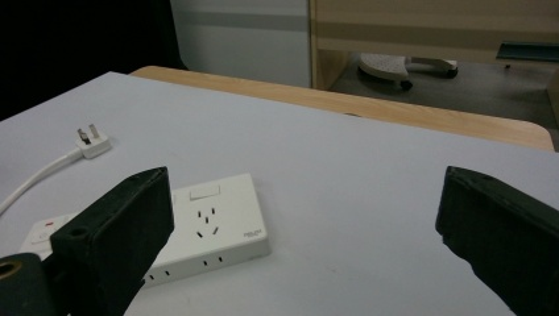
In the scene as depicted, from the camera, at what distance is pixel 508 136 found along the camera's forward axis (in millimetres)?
379

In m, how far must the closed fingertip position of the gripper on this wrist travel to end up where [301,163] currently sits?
0.228

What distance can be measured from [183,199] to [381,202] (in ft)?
0.637

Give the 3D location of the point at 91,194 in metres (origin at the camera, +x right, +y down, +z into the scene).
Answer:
(-0.218, 0.043, 0.332)

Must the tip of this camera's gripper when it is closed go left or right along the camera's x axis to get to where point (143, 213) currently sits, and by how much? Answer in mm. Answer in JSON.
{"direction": "left", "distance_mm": 45}

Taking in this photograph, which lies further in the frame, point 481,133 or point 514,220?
point 481,133

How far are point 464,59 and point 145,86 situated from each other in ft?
4.359

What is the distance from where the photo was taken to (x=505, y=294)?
2.77 inches

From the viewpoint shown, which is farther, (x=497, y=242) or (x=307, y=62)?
(x=307, y=62)

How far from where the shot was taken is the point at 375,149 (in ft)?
1.146

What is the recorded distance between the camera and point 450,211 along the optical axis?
0.086 metres

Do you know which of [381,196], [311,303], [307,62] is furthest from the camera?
[307,62]

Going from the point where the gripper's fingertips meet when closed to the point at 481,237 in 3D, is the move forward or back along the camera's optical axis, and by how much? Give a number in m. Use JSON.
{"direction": "back", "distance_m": 0.036}

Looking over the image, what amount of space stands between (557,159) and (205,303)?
385mm

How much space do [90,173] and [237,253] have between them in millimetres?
249

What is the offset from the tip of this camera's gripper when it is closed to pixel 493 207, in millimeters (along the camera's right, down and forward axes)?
(45, 6, -41)

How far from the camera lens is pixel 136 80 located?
593mm

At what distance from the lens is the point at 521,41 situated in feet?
3.803

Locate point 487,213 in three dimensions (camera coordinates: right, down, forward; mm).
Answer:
(54, 15, 74)

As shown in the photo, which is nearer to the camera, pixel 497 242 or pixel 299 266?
pixel 497 242

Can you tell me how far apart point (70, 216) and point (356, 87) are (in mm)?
1708

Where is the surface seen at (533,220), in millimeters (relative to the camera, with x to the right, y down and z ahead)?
(56, 14, 63)

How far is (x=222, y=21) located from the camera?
153.1cm

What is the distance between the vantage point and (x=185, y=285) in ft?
0.770

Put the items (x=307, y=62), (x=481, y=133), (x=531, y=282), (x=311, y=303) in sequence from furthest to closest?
(x=307, y=62)
(x=481, y=133)
(x=311, y=303)
(x=531, y=282)

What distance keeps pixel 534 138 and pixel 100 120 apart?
25.05 inches

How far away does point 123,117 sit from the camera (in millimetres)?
472
